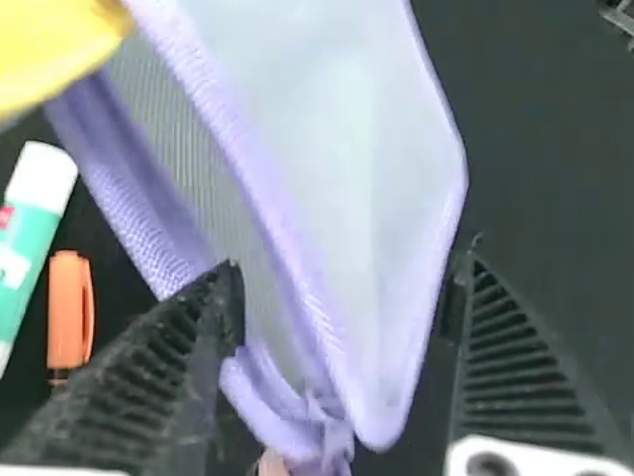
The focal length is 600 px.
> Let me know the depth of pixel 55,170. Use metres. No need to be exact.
About 0.22 metres.
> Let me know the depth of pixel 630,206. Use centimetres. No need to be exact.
About 38 centimetres.
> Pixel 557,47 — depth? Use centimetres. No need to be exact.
About 37 centimetres.
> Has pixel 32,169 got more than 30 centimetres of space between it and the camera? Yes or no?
No.
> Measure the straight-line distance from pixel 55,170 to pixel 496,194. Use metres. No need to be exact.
About 0.23 metres.
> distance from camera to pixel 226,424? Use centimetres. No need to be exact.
About 26 centimetres.
